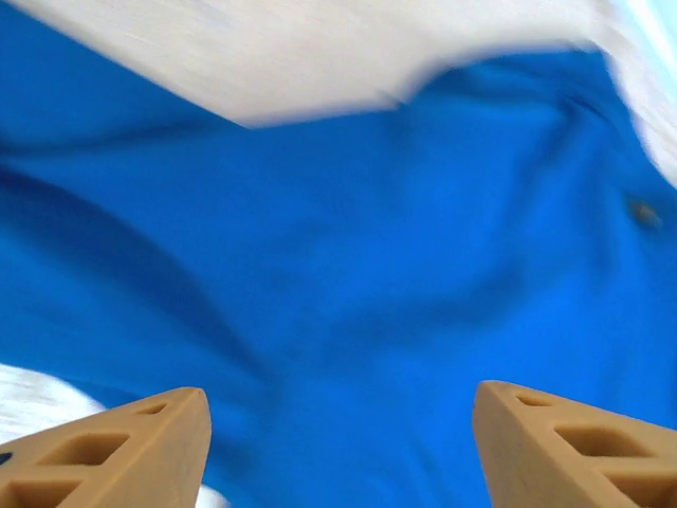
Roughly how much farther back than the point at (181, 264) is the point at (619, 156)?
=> 0.089 meters.
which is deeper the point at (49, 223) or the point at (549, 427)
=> The point at (49, 223).
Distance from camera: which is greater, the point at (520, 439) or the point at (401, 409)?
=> The point at (401, 409).
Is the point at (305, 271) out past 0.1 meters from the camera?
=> Yep.
